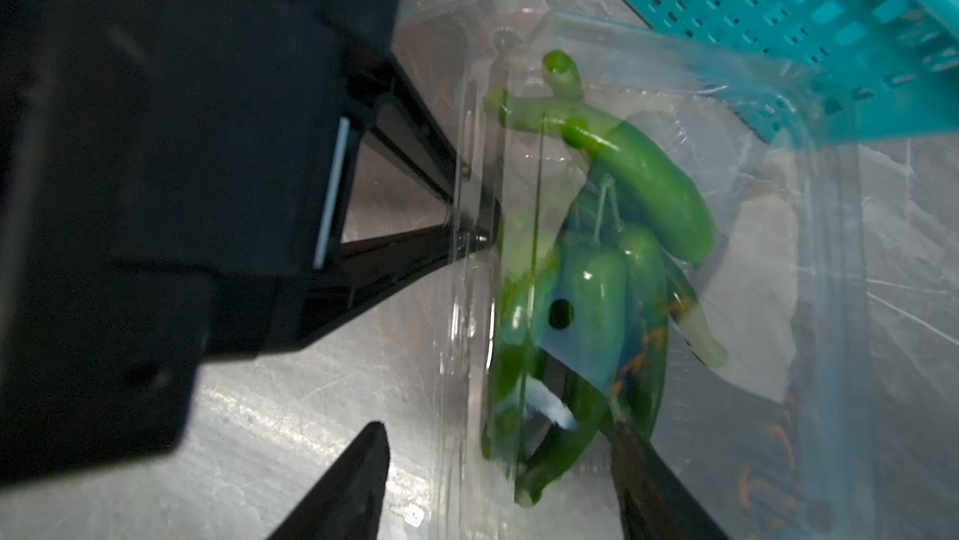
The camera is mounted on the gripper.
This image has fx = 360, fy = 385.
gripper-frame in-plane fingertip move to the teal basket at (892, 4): right: 12.4 cm and up: 9.9 cm
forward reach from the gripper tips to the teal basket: 7.1 cm
